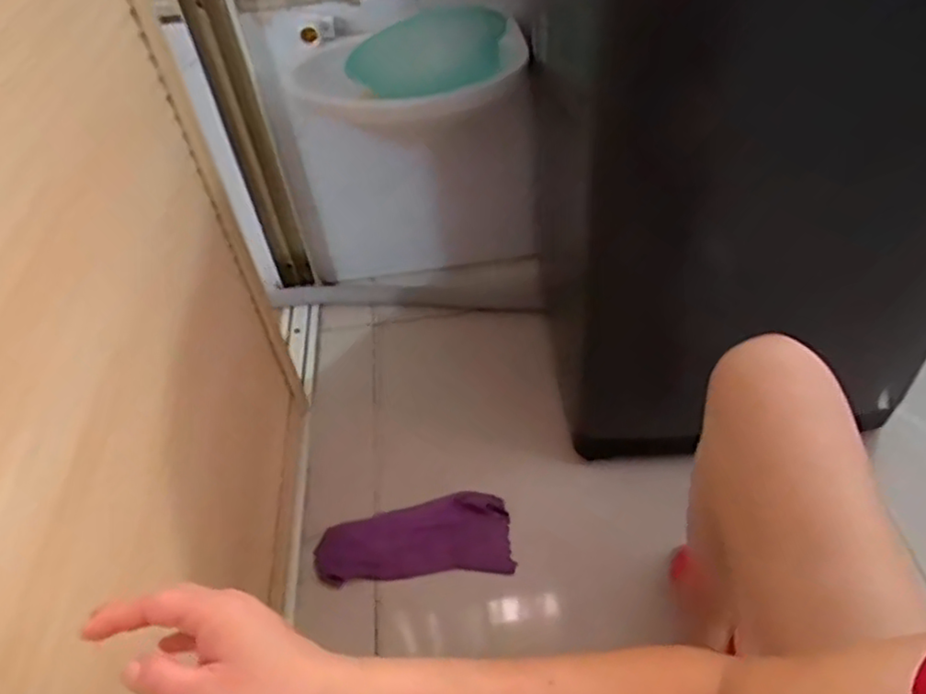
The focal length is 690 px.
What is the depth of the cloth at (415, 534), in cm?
113.3
